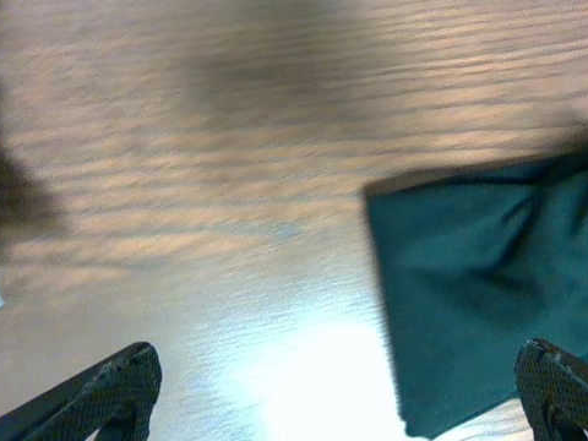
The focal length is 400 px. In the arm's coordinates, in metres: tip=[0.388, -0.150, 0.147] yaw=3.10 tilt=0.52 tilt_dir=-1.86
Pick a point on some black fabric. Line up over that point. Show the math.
Black fabric: at (564, 250)
Going straight down, the gripper lands at: (304, 285)
Error right in the picture ≈ 0.170 m
Error up in the picture ≈ 0.022 m
Picture right, in the arm's axes = (cos(yaw), sin(yaw)) = (cos(3.10), sin(3.10)) = (-0.999, 0.042)
Picture up, in the arm's axes = (-sin(yaw), cos(yaw)) = (-0.042, -0.999)
Move = error right × picture right + error up × picture up = 0.170 × (-0.999, 0.042) + 0.022 × (-0.042, -0.999) = (-0.171, -0.015) m
New position = tip + move = (0.388, -0.150) + (-0.171, -0.015) = (0.217, -0.165) m
Distance to move = √((-0.171)² + (-0.015)²) = 0.172 m
Lined up to begin with (within 0.02 m)? 0.172 ≥ 0.02, so no
